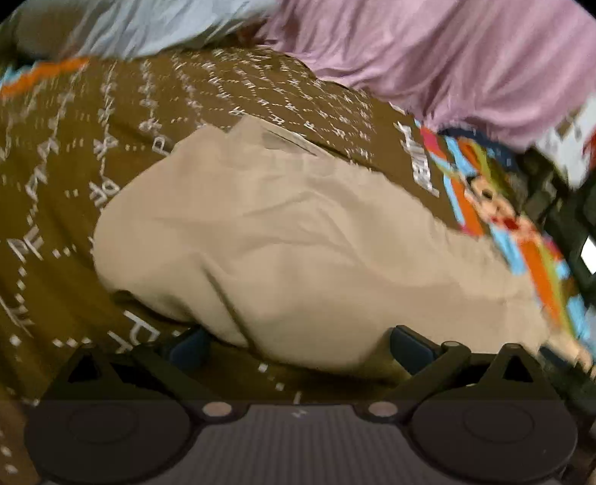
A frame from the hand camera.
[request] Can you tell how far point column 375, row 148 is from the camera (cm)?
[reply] 56.1 centimetres.
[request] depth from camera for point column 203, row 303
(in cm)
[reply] 13.4 centimetres.
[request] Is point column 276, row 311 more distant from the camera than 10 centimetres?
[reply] Yes.
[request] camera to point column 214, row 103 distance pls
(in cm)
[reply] 40.7 centimetres.
